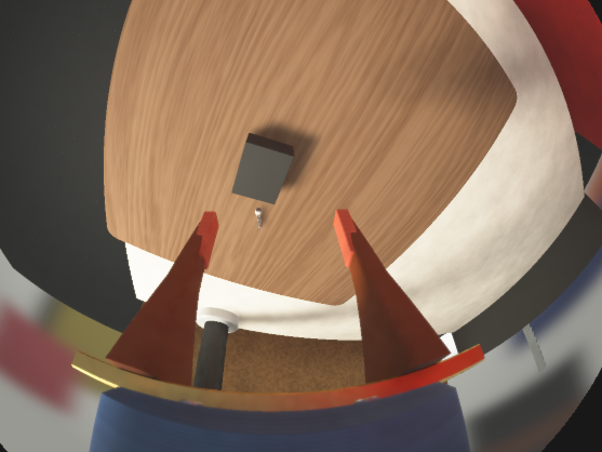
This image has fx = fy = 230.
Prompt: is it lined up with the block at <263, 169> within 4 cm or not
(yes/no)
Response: yes

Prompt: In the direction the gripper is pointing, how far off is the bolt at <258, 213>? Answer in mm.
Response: About 112 mm, forward only.

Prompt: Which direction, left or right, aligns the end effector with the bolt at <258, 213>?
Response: I'm going with left.

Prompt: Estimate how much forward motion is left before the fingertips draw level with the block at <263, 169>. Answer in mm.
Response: I'd say 95 mm.

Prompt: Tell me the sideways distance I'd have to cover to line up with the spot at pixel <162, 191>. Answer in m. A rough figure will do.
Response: Maybe 0.13 m to the left.

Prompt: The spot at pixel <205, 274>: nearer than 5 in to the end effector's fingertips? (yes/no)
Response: no

